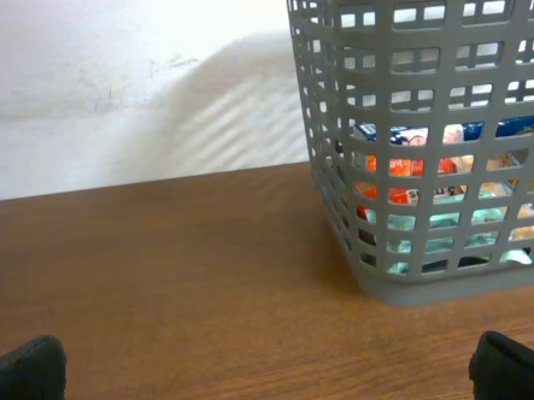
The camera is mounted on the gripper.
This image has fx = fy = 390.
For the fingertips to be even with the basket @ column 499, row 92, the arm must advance 17.2 cm.
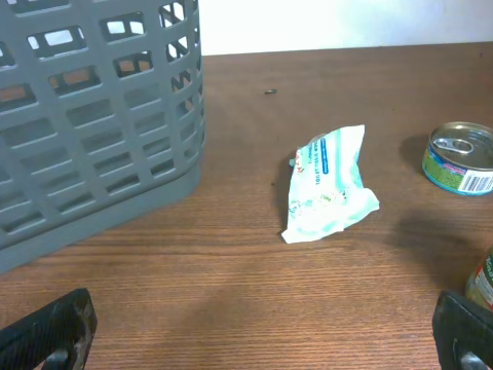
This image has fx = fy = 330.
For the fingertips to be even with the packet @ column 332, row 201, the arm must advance 16.1 cm.
